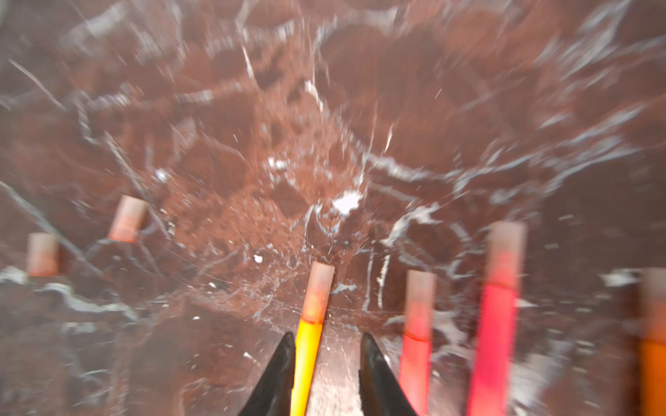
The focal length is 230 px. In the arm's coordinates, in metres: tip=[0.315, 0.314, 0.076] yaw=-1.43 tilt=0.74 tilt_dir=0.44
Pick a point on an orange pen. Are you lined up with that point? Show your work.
Orange pen: at (308, 335)
Going straight down, the gripper lands at: (347, 314)
Offset right in the picture ≈ -0.023 m
Offset up in the picture ≈ -0.011 m
Picture right, in the arm's axes = (cos(yaw), sin(yaw)) = (cos(-1.43), sin(-1.43)) = (0.140, -0.990)
Picture up, in the arm's axes = (-sin(yaw), cos(yaw)) = (0.990, 0.140)
Move = offset right × picture right + offset up × picture up = -0.023 × (0.140, -0.990) + (-0.011) × (0.990, 0.140) = (-0.014, 0.021) m
New position = tip + move = (0.315, 0.314) + (-0.014, 0.021) = (0.301, 0.335) m
Length of the move = √((-0.014)² + 0.021²) = 0.025 m
Lined up (within 0.02 m)? 0.025 ≥ 0.02, so no
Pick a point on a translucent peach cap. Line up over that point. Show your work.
Translucent peach cap: at (317, 291)
Going straight down, the gripper lands at: (347, 314)
Offset right in the picture ≈ -0.017 m
Offset up in the picture ≈ 0.015 m
Picture right, in the arm's axes = (cos(yaw), sin(yaw)) = (cos(-1.43), sin(-1.43)) = (0.140, -0.990)
Picture up, in the arm's axes = (-sin(yaw), cos(yaw)) = (0.990, 0.140)
Move = offset right × picture right + offset up × picture up = -0.017 × (0.140, -0.990) + 0.015 × (0.990, 0.140) = (0.012, 0.019) m
New position = tip + move = (0.315, 0.314) + (0.012, 0.019) = (0.327, 0.333) m
Length of the move = √(0.012² + 0.019²) = 0.022 m
Lined up before moving (within 0.02 m)? 0.022 ≥ 0.02, so no
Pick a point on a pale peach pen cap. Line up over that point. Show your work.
Pale peach pen cap: at (133, 207)
Going straight down, the gripper lands at: (347, 314)
Offset right in the picture ≈ -0.185 m
Offset up in the picture ≈ 0.078 m
Picture right, in the arm's axes = (cos(yaw), sin(yaw)) = (cos(-1.43), sin(-1.43)) = (0.140, -0.990)
Picture up, in the arm's axes = (-sin(yaw), cos(yaw)) = (0.990, 0.140)
Move = offset right × picture right + offset up × picture up = -0.185 × (0.140, -0.990) + 0.078 × (0.990, 0.140) = (0.051, 0.194) m
New position = tip + move = (0.315, 0.314) + (0.051, 0.194) = (0.366, 0.508) m
Length of the move = √(0.051² + 0.194²) = 0.201 m
Lined up before moving (within 0.02 m)? 0.201 ≥ 0.02, so no
